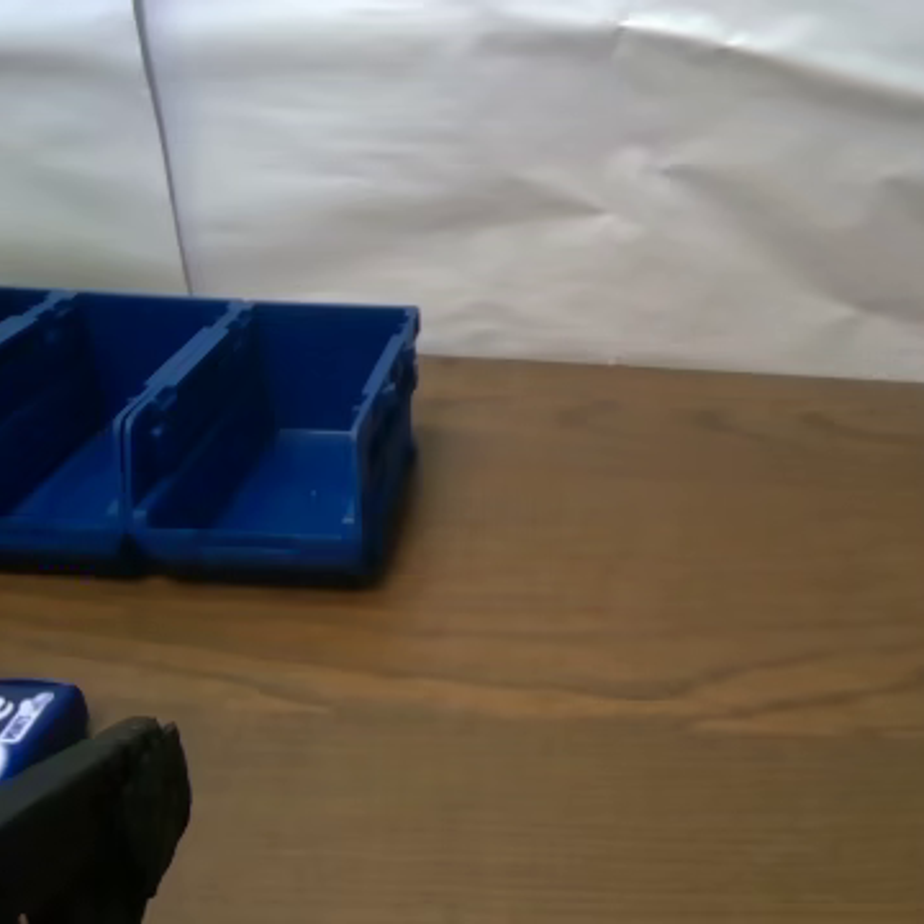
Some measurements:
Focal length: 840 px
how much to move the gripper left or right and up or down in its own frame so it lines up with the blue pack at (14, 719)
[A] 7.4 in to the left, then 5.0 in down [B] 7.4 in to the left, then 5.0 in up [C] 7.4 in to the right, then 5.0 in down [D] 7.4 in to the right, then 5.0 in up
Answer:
A
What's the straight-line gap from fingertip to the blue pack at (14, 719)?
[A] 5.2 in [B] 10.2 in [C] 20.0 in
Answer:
B
